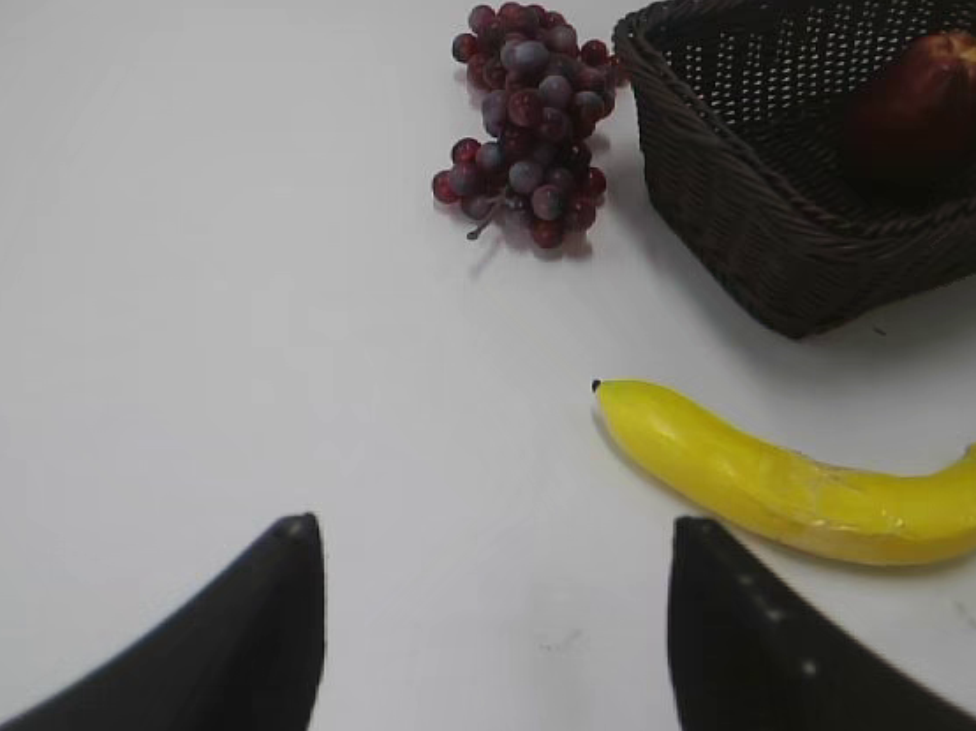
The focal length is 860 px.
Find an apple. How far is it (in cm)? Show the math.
Location: (922, 101)
Endpoints: (887, 69), (968, 159)
Size in pixels = √((968 − 887)² + (159 − 69)²) = 121 px
True size ≈ 6.6 cm
Depth = focal length × true size / size in pixels = 860 × 6.6 / 121 = 46.9 cm
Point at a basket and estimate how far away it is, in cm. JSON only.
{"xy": [742, 236], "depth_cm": 40.3}
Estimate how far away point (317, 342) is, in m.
0.410
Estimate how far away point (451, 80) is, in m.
0.551
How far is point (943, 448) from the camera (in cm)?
40.2
